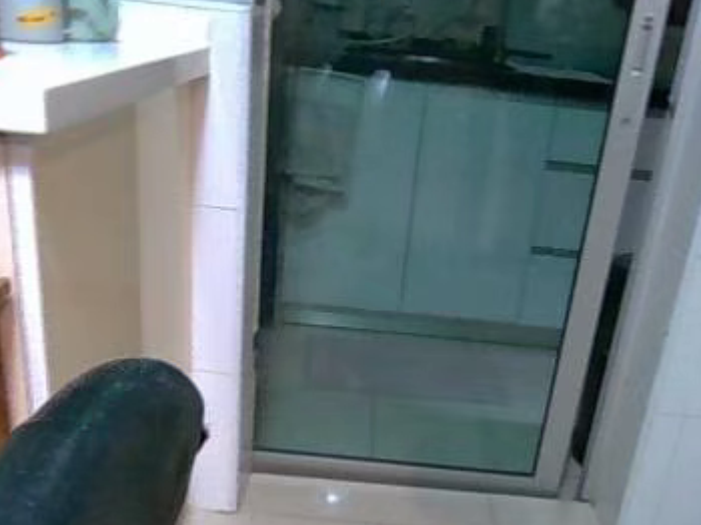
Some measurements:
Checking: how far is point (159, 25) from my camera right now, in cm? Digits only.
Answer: 108.4
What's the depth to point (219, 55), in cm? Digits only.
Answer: 109.6
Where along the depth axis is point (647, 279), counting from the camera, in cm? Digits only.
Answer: 124.4
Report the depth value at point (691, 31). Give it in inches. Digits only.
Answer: 45.1
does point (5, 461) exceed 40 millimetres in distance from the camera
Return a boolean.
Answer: True
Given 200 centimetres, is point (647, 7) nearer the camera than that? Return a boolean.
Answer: True
